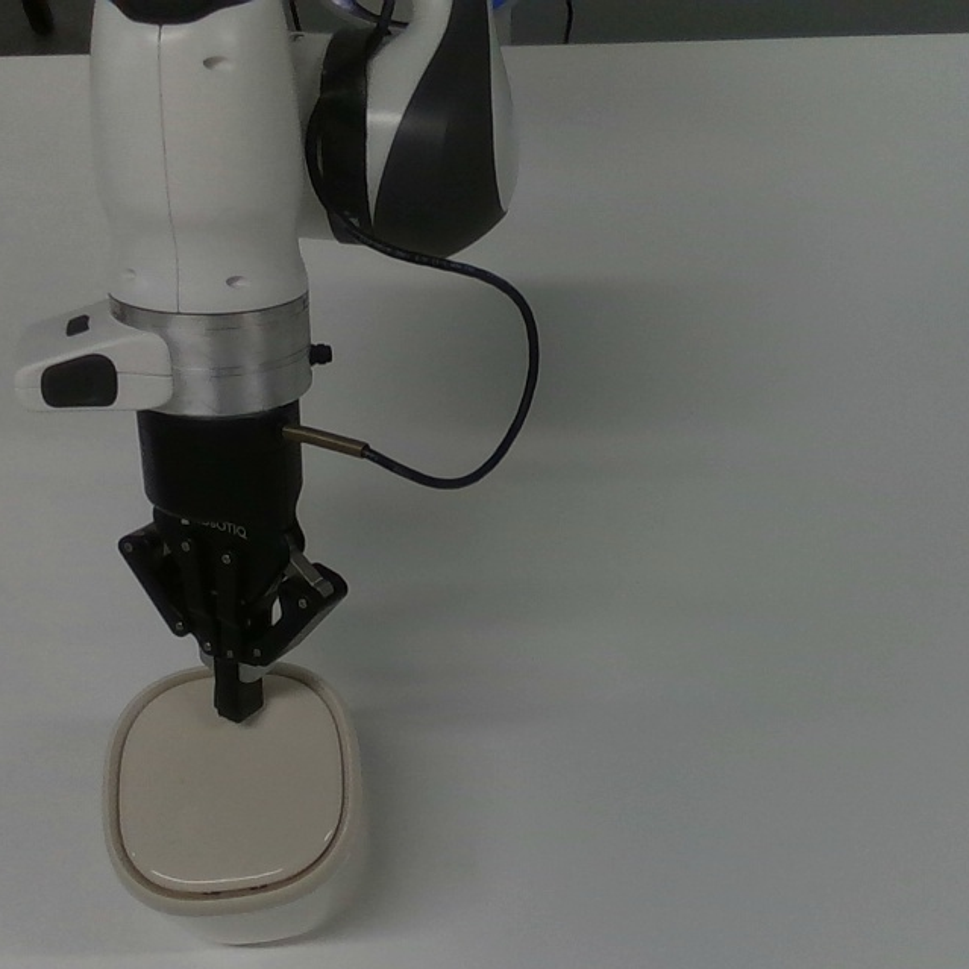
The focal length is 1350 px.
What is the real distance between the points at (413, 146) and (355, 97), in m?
0.034
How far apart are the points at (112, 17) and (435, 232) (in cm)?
17.3
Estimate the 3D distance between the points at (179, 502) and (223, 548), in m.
0.037
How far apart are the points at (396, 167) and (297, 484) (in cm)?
15.4
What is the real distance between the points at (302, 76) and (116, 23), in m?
0.102
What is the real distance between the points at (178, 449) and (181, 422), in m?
0.015
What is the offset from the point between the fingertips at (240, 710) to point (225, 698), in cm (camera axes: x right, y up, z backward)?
-0.5, 0.8, 1.4
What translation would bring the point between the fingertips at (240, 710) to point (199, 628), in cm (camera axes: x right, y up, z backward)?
-1.5, 4.5, 2.7
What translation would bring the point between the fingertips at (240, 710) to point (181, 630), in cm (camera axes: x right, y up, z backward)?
-2.6, 4.4, 2.1
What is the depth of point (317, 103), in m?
0.611
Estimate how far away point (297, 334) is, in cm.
60.1
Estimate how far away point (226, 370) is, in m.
0.583
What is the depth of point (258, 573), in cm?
64.8
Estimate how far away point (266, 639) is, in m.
0.662
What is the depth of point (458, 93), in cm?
60.6
